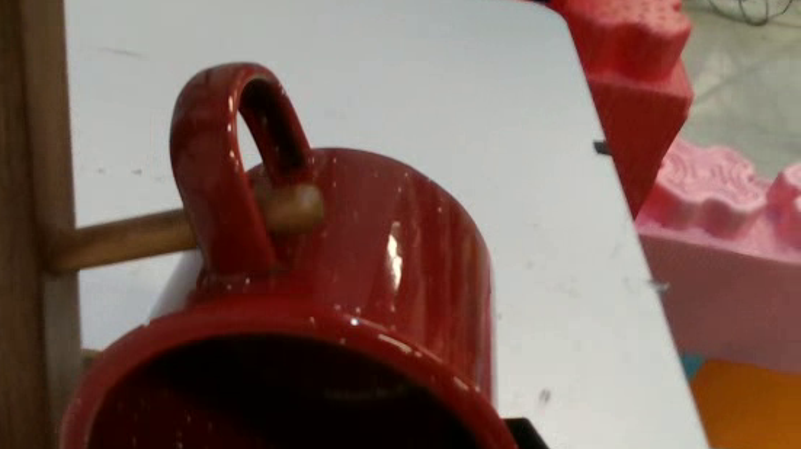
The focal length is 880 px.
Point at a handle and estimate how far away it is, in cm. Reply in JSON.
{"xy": [211, 179], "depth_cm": 14.2}
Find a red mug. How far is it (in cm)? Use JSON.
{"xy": [304, 375], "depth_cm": 23.0}
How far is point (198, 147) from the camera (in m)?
0.142
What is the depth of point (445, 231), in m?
0.187
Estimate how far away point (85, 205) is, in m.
0.440
